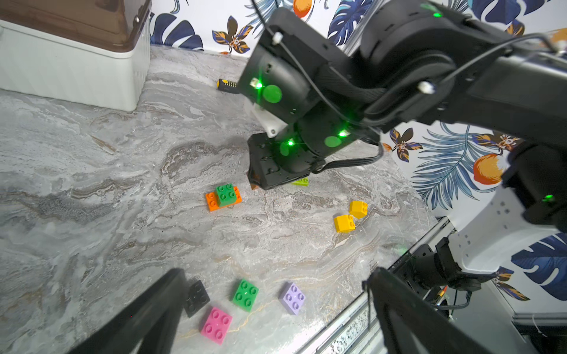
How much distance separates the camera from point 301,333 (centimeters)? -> 32.9 cm.
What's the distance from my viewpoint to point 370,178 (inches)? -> 24.4 in.
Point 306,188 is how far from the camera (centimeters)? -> 48.8 cm.
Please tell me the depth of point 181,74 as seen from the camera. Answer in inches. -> 20.0 in.
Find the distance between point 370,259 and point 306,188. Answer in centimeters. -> 21.2 cm.
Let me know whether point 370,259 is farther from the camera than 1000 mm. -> No.
